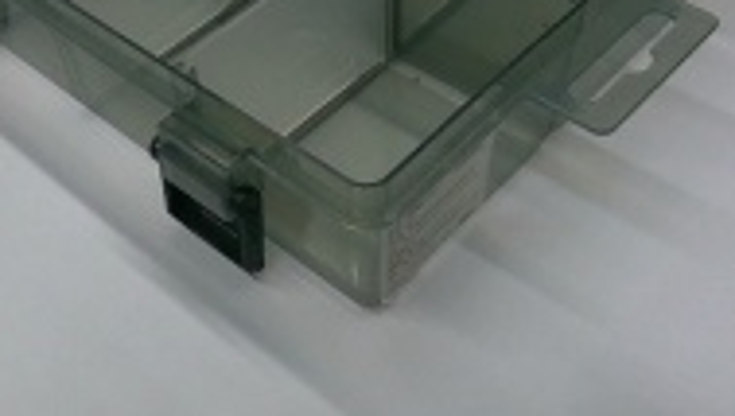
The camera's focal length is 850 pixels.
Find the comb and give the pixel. Not in frame.
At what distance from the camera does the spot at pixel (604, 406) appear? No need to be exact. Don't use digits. Sixteen centimetres.
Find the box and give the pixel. (313, 17)
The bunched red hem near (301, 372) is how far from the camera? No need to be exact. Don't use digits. Not in this picture.
